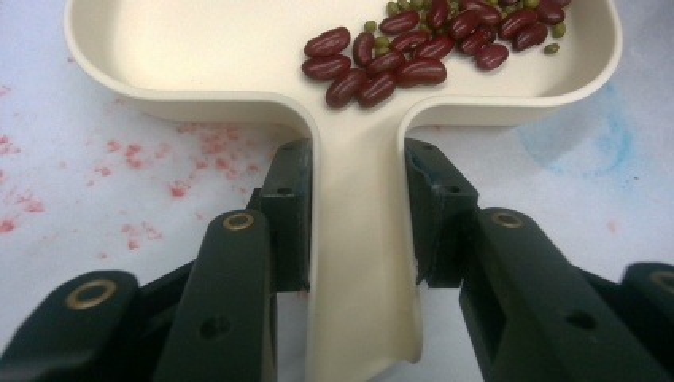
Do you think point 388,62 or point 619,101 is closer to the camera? point 388,62
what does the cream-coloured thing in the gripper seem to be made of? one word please plastic
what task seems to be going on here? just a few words holding or pouring out beans
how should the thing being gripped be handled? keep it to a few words keep it level to avoid spills
